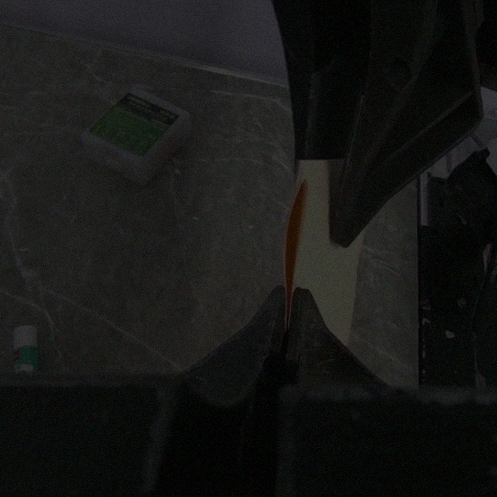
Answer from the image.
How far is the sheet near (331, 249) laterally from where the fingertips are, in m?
Probably 0.013 m to the right.
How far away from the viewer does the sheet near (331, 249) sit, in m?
It's about 0.190 m away.
